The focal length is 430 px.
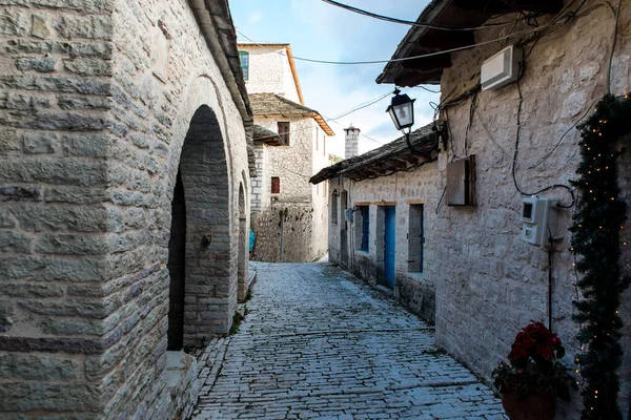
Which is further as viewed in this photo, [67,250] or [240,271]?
[240,271]

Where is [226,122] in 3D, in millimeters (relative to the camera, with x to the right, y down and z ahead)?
(-1164, -1150, 5578)

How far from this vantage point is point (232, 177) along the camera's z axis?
626 cm

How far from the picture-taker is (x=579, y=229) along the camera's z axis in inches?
112

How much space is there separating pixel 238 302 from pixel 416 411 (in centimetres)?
505

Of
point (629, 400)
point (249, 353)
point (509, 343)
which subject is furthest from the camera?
point (249, 353)

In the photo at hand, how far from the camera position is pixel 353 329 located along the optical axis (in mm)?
6730

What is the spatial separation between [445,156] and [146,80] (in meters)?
3.94

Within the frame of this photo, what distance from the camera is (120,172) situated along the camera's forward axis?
2.36m

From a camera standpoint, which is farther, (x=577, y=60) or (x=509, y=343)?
(x=509, y=343)

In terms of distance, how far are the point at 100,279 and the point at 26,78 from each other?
1096mm

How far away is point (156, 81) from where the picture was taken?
112 inches

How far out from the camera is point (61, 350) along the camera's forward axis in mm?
2182

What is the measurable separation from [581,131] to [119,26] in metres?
3.06

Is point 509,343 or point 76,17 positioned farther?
point 509,343

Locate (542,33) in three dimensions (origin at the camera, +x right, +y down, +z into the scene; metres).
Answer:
(1.88, -1.47, 3.54)

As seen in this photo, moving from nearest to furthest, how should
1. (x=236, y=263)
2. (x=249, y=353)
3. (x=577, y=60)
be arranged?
(x=577, y=60)
(x=249, y=353)
(x=236, y=263)

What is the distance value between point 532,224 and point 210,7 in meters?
3.28

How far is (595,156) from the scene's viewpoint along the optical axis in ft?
8.97

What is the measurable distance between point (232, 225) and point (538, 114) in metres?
4.25

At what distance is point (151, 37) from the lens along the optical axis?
273 cm

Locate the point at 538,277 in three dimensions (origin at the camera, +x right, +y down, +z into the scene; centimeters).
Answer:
(187, 57, 357)

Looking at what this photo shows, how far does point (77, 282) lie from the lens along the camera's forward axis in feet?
7.18
